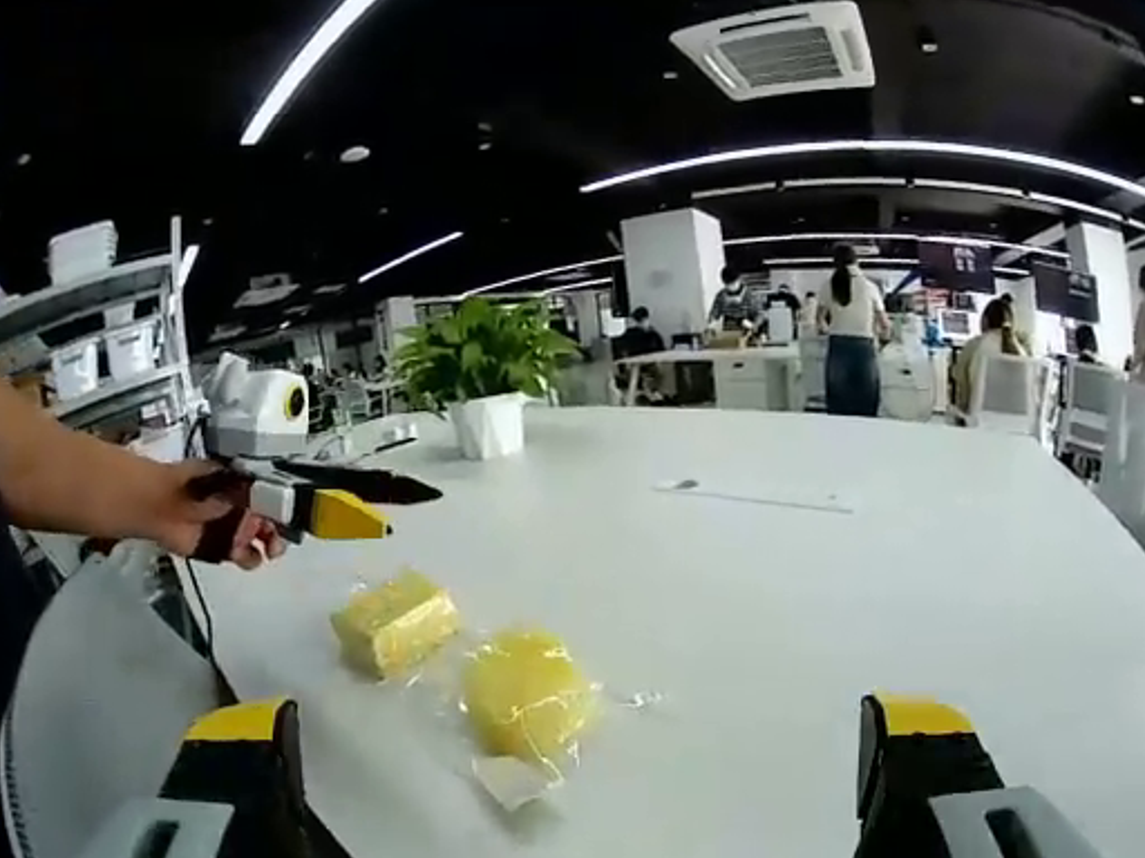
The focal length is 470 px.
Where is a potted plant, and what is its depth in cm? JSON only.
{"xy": [470, 363], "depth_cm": 83.9}
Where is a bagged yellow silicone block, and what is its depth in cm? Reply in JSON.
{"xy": [394, 624], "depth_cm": 34.3}
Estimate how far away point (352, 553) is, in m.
0.58
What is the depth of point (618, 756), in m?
0.24
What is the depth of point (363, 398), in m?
5.39
